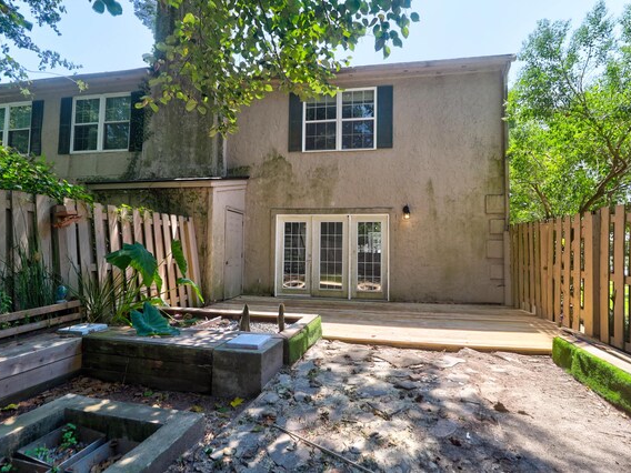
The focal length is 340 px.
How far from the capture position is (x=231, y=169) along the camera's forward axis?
29.2ft

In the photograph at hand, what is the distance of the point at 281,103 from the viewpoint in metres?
8.66

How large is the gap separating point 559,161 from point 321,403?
812cm

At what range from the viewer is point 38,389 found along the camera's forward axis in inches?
113

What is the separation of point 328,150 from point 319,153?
0.24 meters

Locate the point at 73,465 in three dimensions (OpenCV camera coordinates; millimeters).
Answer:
(-1313, 1247, 1857)

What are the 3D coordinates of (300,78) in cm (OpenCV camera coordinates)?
(-22, -230, 491)

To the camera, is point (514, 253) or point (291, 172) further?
point (291, 172)

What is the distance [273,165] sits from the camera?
8.64m

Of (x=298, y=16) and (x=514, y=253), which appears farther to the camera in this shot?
(x=514, y=253)

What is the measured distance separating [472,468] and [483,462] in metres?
0.11

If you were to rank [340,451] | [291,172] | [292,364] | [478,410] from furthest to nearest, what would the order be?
[291,172]
[292,364]
[478,410]
[340,451]

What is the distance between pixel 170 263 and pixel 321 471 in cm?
485

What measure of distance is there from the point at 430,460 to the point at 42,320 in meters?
3.86

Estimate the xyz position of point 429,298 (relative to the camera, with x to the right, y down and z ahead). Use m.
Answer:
(2.61, 1.41, 7.70)

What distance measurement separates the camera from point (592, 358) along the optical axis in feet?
10.4

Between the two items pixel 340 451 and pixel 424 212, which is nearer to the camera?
pixel 340 451

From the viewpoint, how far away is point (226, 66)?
491 cm

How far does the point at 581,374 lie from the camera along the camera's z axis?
3291 millimetres

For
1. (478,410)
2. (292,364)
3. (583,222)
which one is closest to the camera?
(478,410)

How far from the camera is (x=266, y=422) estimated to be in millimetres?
2511

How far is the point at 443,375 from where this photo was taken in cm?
345

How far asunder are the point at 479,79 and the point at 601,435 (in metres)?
7.55
